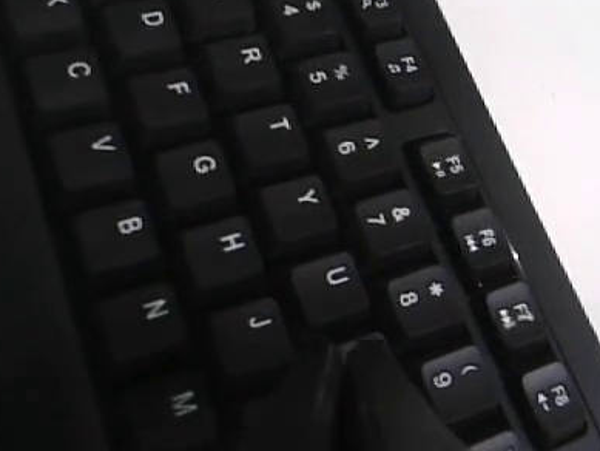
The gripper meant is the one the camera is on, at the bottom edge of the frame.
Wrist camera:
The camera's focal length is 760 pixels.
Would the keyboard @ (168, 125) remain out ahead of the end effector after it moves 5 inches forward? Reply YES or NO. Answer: NO
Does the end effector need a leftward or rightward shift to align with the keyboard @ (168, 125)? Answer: left
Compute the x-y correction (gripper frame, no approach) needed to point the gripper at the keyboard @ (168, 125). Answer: 1.4 inches to the left, 1.4 inches up
